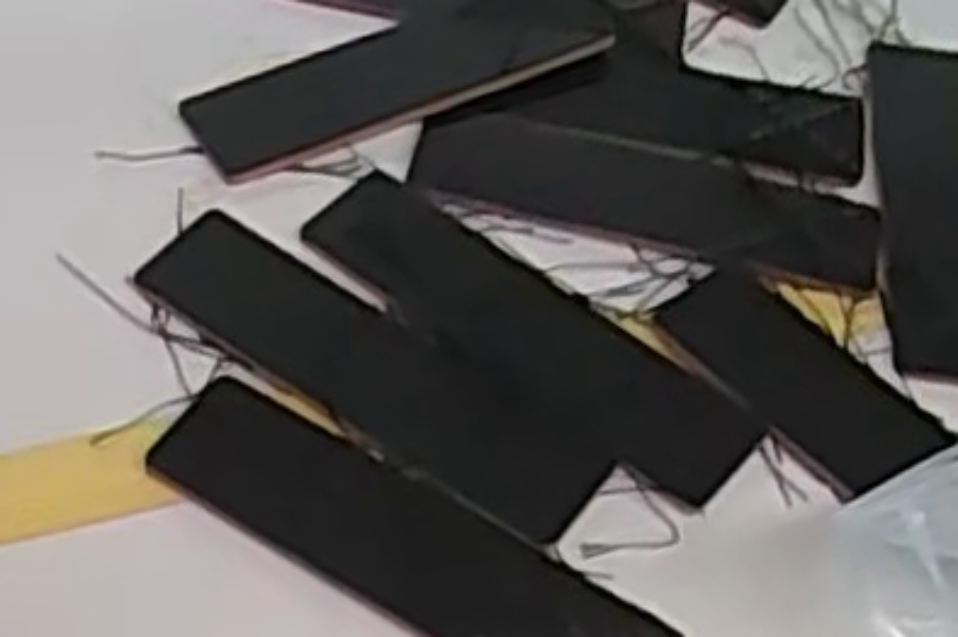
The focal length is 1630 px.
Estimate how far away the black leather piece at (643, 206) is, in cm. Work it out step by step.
Opposite edges: (416, 143), (876, 248)
Physical size ≈ 9.6 cm
Size in pixels = √((876 - 416)² + (248 - 143)²) = 472 px
Distance from the camera = focal length · physical size / size in pixels = 1630 · 9.6 / 472 = 33.2 cm
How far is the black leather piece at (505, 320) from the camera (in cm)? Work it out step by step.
Opposite edges: (331, 202), (734, 472)
Physical size ≈ 9.1 cm
Size in pixels = √((734 - 331)² + (472 - 202)²) = 485 px
Distance from the camera = focal length · physical size / size in pixels = 1630 · 9.1 / 485 = 30.6 cm
